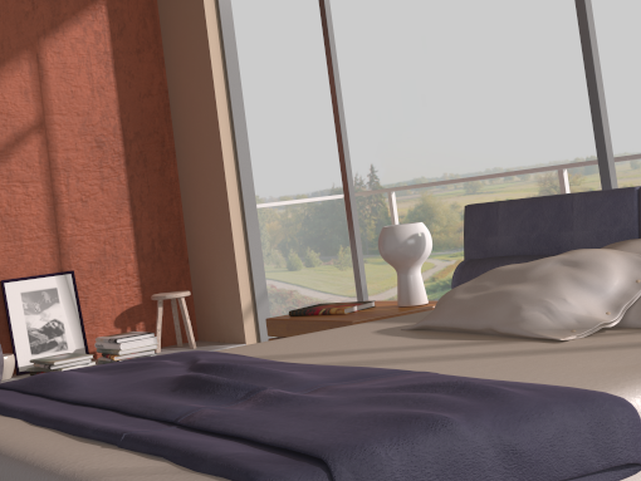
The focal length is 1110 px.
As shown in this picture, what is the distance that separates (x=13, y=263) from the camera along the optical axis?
6427mm

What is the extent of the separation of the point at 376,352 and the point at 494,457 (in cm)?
127

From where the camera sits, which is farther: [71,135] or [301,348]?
[71,135]

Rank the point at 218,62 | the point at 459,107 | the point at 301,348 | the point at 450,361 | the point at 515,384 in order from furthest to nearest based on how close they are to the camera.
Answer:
the point at 459,107, the point at 218,62, the point at 301,348, the point at 450,361, the point at 515,384

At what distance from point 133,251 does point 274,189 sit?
55.0ft

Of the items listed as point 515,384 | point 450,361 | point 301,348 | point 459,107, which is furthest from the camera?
point 459,107

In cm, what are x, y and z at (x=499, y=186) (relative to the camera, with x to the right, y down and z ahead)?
(363, -112, 2330)

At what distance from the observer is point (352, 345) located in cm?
360

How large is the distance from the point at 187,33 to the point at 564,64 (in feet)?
57.3

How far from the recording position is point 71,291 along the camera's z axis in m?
6.60

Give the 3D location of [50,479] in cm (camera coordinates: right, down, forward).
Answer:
(-53, 47, 220)

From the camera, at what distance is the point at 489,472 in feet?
6.97

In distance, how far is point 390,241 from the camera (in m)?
4.66

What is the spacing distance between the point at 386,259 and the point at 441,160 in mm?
18861

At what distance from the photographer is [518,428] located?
2.18 metres

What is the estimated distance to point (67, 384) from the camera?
3124 mm

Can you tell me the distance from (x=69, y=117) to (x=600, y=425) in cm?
497

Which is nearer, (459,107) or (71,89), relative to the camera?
(71,89)

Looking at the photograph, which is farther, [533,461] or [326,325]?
[326,325]

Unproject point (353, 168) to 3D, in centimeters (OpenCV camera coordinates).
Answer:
(69, -150, 2349)

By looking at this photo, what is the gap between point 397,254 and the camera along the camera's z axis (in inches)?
183

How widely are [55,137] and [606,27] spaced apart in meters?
18.4

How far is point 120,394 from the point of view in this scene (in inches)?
114
